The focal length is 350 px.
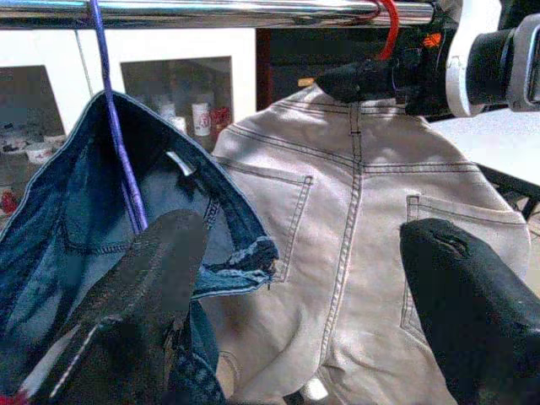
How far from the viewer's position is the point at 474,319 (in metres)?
0.07

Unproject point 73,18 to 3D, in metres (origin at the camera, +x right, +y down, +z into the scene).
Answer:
(-0.110, -0.102, 0.189)

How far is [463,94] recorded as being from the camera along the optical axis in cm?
24.5

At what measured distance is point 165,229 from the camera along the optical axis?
0.277 ft

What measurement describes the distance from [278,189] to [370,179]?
0.355 ft

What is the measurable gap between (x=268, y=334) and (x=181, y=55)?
613 mm

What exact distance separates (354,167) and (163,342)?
311 millimetres

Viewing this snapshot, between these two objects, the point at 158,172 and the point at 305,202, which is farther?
the point at 305,202

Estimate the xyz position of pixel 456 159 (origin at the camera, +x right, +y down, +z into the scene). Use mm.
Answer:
(162, -39, 302)

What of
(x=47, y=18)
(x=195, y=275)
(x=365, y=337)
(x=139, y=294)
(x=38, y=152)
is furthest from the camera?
(x=38, y=152)

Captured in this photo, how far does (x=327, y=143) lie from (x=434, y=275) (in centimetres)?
29.7

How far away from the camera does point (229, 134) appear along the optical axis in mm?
443

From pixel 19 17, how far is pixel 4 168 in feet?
2.52

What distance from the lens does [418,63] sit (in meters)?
0.26

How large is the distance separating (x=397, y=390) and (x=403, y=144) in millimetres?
269

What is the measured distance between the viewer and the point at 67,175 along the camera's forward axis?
248mm

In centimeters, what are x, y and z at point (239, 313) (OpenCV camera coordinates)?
(-4.8, 15.6, 48.7)

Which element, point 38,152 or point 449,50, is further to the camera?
point 38,152

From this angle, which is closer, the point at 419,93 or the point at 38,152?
the point at 419,93

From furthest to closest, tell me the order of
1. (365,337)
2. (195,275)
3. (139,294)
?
1. (365,337)
2. (195,275)
3. (139,294)

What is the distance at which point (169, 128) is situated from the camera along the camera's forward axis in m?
0.25

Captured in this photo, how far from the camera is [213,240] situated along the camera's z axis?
279mm

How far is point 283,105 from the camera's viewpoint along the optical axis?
39.3 cm
